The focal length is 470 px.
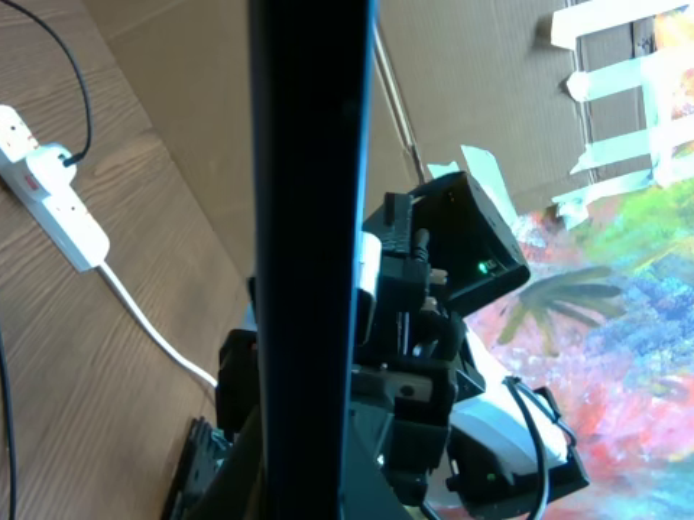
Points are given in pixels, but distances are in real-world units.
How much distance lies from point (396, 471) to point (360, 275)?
0.363 feet

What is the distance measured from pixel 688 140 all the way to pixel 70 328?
107.0cm

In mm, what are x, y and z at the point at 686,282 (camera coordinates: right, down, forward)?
(730, 49, 1075)

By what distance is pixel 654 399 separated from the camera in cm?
125.5

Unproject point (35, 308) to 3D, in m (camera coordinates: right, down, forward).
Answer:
(-0.334, 0.052, 0.474)

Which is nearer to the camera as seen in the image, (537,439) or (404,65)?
(537,439)

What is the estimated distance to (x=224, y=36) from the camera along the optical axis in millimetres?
789

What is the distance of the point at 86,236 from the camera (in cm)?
54.8

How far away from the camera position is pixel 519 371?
1.20 m

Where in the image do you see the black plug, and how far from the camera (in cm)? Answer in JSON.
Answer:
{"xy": [71, 159], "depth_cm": 51.4}

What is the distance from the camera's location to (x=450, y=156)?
0.92 meters

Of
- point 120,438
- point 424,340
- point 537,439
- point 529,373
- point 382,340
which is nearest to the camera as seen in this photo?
point 382,340

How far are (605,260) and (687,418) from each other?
0.57 meters

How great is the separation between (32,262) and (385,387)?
1.539ft

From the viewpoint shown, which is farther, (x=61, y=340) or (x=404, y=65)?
(x=404, y=65)

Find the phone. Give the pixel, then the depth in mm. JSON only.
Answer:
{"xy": [305, 217], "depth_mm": 50}

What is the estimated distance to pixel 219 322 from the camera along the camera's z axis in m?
0.86

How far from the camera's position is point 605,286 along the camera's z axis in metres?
1.08

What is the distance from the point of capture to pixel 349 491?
0.205 ft
